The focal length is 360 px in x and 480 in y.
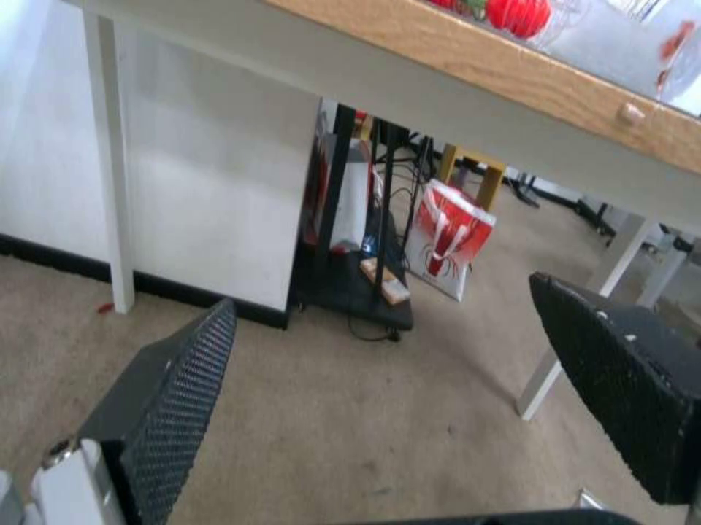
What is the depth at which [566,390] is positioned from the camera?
4.306 ft

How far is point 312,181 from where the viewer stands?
1.227 meters

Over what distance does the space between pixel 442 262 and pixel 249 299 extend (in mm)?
803

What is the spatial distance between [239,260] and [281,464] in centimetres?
43.2

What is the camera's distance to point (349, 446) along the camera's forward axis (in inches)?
34.63

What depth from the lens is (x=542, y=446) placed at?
108.2 cm

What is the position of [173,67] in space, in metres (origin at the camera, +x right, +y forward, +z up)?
(-0.410, 0.792, 0.343)

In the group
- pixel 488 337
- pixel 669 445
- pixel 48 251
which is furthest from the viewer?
pixel 488 337

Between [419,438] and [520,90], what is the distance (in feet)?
2.893

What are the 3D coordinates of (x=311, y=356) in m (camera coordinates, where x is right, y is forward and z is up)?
(-0.124, 1.049, -0.198)

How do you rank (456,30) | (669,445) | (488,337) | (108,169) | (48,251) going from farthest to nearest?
(488,337)
(48,251)
(108,169)
(456,30)
(669,445)

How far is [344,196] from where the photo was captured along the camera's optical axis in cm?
115.6

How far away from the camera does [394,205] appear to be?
201.0cm

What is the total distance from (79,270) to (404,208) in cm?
150.6

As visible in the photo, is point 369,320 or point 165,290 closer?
point 165,290

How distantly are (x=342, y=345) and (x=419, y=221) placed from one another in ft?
1.911

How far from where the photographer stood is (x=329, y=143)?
4.095ft

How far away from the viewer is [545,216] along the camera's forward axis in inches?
112.71

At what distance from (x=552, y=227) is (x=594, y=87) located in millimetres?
2875

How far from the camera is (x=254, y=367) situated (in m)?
0.959

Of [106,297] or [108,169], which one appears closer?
[108,169]

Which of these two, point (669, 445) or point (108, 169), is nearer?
point (669, 445)

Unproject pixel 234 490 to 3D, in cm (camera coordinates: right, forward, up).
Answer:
(-24.7, 72.5, -34.5)
